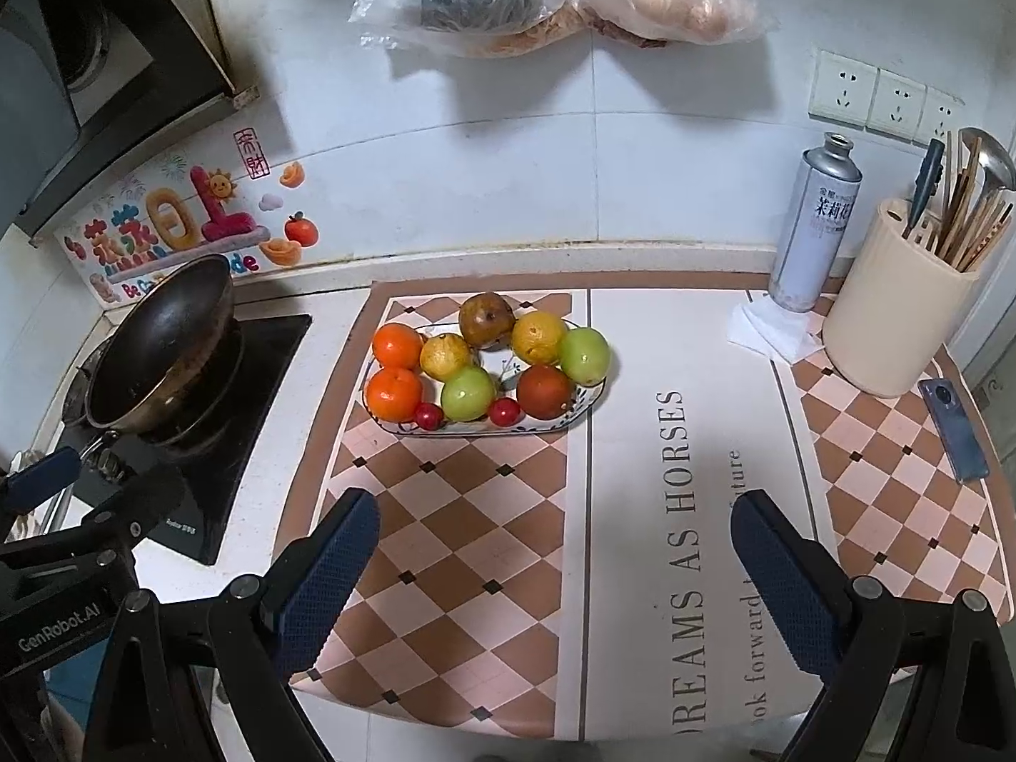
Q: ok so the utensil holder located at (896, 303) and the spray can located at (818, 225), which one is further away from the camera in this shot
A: the spray can
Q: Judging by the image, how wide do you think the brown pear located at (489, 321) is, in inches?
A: about 2.4 inches
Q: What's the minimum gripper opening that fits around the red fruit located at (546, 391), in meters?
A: about 0.055 meters
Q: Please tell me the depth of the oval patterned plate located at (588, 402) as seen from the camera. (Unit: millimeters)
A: about 440 millimeters
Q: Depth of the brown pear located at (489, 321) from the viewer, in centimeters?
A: about 45.8 centimeters
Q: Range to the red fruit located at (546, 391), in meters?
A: about 0.416 meters
